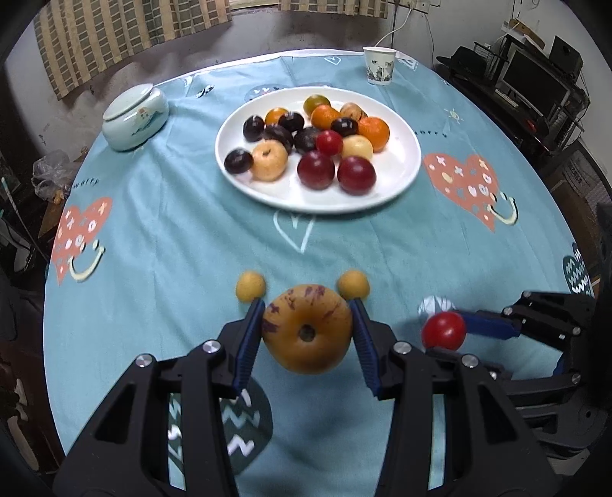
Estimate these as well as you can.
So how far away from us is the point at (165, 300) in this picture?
Looking through the camera, the point at (165, 300) is about 19.0 cm away.
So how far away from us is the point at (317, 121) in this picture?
Looking through the camera, the point at (317, 121) is about 26.5 cm away.
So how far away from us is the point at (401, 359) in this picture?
Looking through the camera, the point at (401, 359) is about 7.0 cm away.
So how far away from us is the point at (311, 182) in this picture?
Looking through the camera, the point at (311, 182) is about 23.2 cm away.
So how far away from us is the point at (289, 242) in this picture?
Looking through the camera, the point at (289, 242) is about 22.0 cm away.
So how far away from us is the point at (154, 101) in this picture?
Looking through the camera, the point at (154, 101) is about 27.9 cm away.
